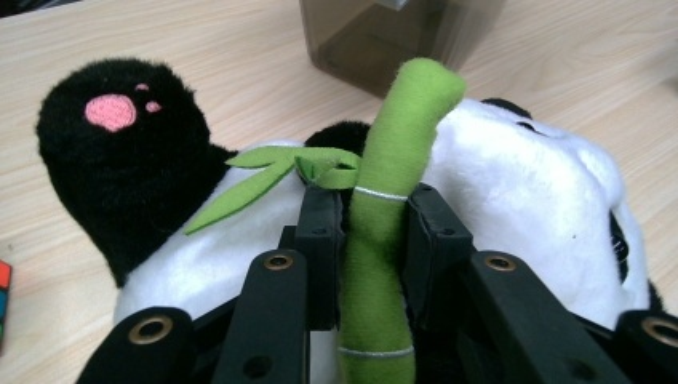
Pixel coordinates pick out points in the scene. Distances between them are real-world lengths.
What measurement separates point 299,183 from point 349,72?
204 millimetres

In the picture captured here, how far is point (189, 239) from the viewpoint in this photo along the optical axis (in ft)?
0.330

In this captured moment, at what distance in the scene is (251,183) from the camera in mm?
110

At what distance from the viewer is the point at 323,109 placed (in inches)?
11.42

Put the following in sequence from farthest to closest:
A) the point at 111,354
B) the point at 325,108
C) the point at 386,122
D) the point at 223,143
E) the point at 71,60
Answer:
the point at 71,60
the point at 325,108
the point at 223,143
the point at 386,122
the point at 111,354

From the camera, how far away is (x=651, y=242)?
0.225 m

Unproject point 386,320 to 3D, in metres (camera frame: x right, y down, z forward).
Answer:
(0.013, 0.034, 0.091)

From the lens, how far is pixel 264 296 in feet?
0.199

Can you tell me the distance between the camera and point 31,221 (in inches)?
8.87

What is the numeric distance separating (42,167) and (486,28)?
0.401m

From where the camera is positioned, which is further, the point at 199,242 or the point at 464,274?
the point at 199,242

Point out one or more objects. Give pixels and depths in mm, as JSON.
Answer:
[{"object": "green bamboo stalk", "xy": [384, 199], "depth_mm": 93}]

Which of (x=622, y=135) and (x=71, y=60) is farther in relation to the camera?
(x=71, y=60)

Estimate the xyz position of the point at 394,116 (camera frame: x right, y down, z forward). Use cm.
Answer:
(1.5, -2.0, 9.3)

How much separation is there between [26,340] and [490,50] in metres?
0.420

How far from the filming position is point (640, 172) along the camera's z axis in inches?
10.22

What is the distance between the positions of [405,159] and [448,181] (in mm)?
25

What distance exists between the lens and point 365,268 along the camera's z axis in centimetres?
9.4
